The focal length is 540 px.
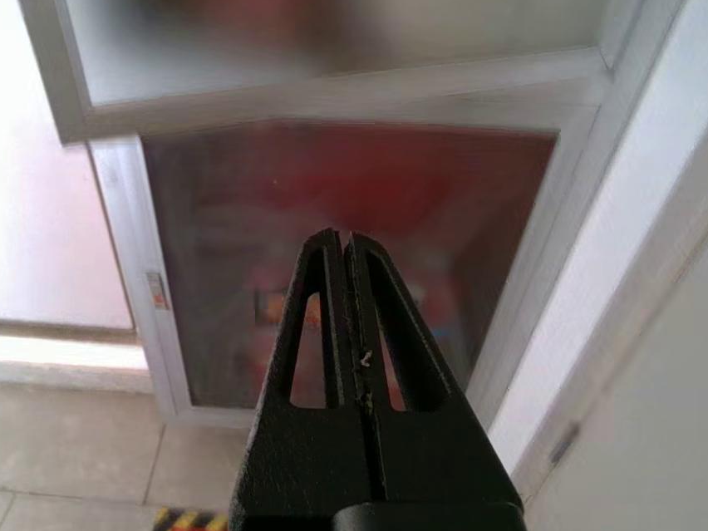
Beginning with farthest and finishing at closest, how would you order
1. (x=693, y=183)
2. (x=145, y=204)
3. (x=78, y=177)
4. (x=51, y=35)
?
1. (x=78, y=177)
2. (x=145, y=204)
3. (x=693, y=183)
4. (x=51, y=35)

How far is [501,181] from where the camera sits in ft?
2.49

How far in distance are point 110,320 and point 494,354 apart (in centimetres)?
87.9

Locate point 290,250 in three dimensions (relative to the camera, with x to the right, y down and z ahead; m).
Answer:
(-0.102, -0.023, 0.835)

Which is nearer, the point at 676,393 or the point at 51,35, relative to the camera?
the point at 51,35

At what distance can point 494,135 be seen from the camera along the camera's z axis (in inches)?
28.14

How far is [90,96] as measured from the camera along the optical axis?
17.59 inches

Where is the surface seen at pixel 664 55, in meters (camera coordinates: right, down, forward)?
(0.326, -0.223, 0.605)

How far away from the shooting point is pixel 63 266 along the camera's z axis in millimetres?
1139

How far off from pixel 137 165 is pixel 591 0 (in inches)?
23.09

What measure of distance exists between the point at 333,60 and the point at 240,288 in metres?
0.47

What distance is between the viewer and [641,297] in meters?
0.64

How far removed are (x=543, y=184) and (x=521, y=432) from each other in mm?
434

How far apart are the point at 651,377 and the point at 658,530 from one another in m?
0.16

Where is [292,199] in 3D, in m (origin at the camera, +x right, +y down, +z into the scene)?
(-0.091, -0.096, 0.773)

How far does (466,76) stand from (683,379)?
0.38m

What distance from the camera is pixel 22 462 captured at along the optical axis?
47.11 inches

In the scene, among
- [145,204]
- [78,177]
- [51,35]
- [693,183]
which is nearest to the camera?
[51,35]

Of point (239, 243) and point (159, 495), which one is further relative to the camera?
point (159, 495)

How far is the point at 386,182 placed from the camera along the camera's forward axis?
75.6 centimetres

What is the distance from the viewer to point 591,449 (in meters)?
0.75

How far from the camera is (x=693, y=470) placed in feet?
1.85

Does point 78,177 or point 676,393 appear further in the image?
point 78,177
